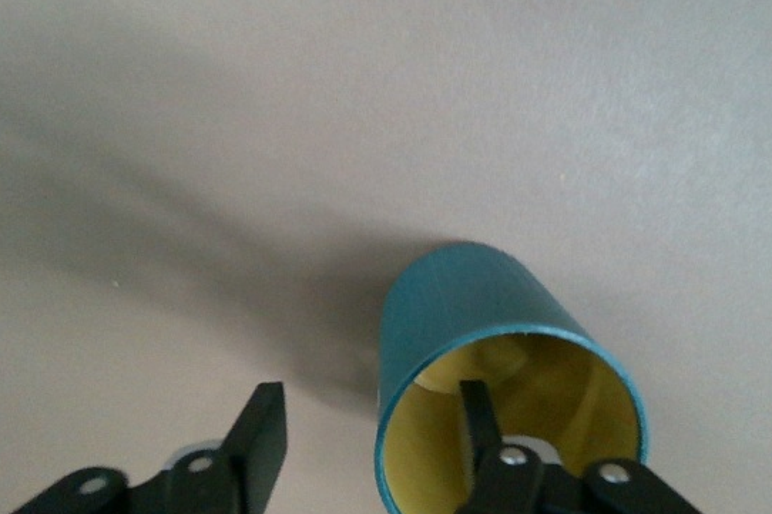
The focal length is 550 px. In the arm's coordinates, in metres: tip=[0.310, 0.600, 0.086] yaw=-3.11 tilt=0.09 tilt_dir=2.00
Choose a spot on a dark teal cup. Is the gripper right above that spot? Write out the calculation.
Dark teal cup: pixel (477, 315)
Going straight down, the gripper lands at: (373, 404)
Offset right in the picture ~ 0.031 m
Offset up in the picture ~ 0.027 m
Picture right, in the arm's axes = (cos(yaw), sin(yaw)) = (cos(-3.11), sin(-3.11)) = (-1.000, -0.032)
Picture up, in the arm's axes = (-sin(yaw), cos(yaw)) = (0.032, -1.000)
Move = offset right * picture right + offset up * picture up = 0.031 * (-1.000, -0.032) + 0.027 * (0.032, -1.000) = (-0.030, -0.028) m
Target = tip + move = (0.310, 0.600) + (-0.030, -0.028) = (0.280, 0.572) m
Distance to move = sqrt((-0.030)**2 + (-0.028)**2) = 0.041 m
Lined up (within 0.02 m)? 0.041 >= 0.02, so no
